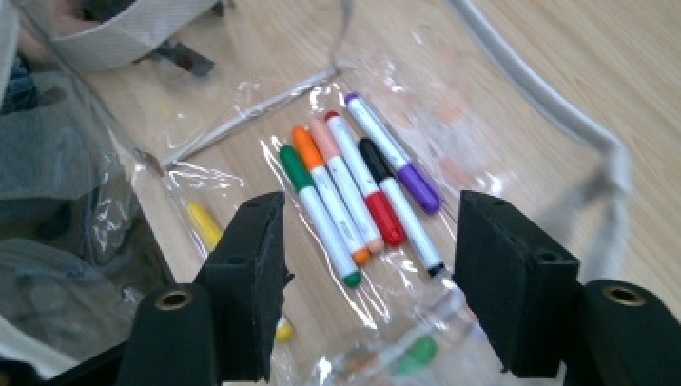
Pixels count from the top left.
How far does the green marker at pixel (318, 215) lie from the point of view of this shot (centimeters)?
33.4 cm
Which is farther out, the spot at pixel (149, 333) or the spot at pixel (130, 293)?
The spot at pixel (130, 293)
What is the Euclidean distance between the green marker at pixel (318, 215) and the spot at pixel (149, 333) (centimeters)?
27.4 cm
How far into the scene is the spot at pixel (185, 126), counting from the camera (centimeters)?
38.5 cm
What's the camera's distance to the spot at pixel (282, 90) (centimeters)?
40.1 cm
